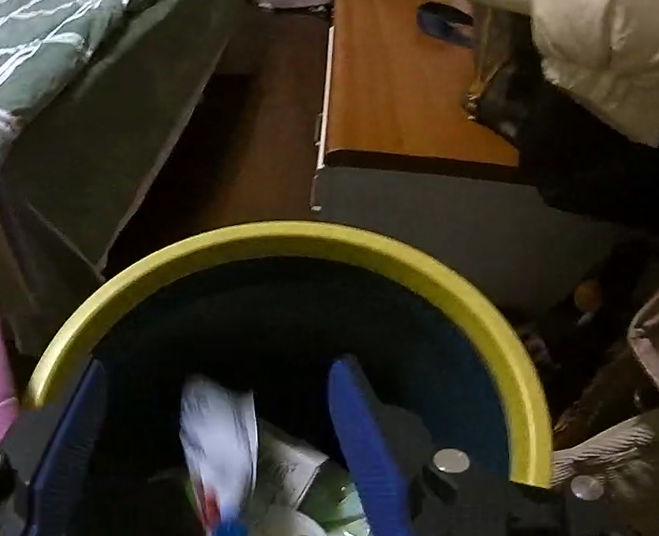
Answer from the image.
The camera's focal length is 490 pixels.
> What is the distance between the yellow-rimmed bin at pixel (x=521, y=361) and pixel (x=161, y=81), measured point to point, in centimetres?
110.3 centimetres
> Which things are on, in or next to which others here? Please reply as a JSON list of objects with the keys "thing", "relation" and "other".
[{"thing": "white paper-like scraps", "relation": "in", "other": "round bin"}, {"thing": "dark slipper-like item", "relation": "on", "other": "orange-brown wooden surface"}, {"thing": "ribbed beige fabric", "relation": "next to", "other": "round bin"}]
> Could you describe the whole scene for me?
A gripper with blue-tipped fingers is over a dark round bin with a yellow rim, and a crumpled white item and other bits of rubbish can be seen in it. Behind the bin is a dim room with a dark brown floor and a low orange-brown wooden surface. Green fabric with white lines hangs at the left, and pale padded fabric and other cloth items are at the right.
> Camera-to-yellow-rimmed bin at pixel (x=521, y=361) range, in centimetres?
21.1 centimetres
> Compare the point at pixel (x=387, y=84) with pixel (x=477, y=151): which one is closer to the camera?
pixel (x=477, y=151)
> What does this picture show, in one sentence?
It shows a view down past a gripper's two blue-tipped fingers into a yellow-rimmed bin holding some rubbish, in a dimly lit room.
